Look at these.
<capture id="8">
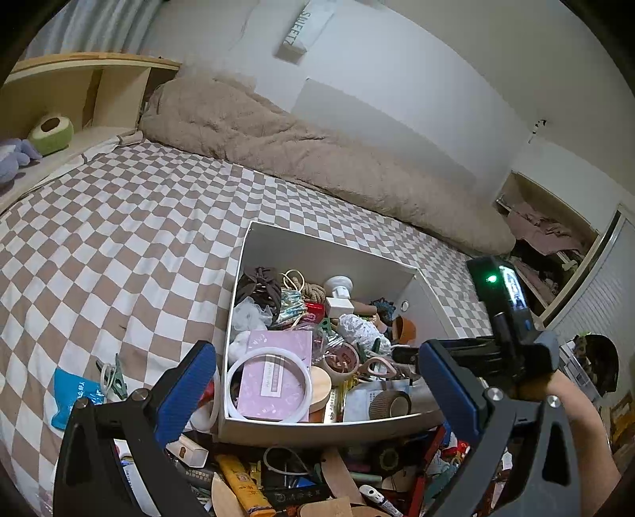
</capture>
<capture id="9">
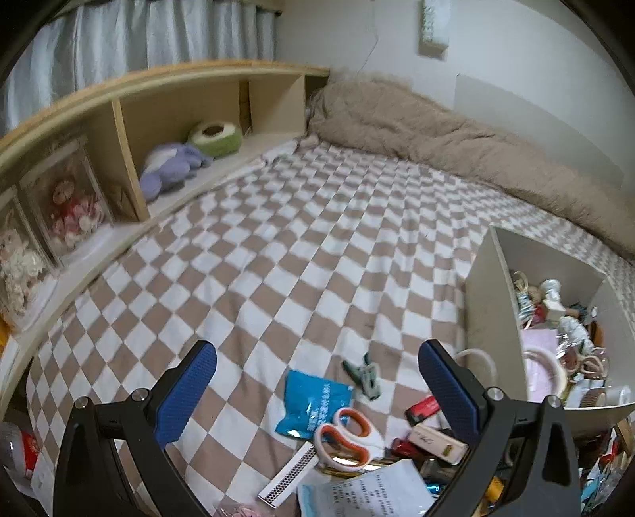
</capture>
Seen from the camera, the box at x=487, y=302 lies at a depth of 9.1 inches.
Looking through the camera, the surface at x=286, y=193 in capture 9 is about 19.8 inches away.
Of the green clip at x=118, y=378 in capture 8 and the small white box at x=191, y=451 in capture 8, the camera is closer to the small white box.
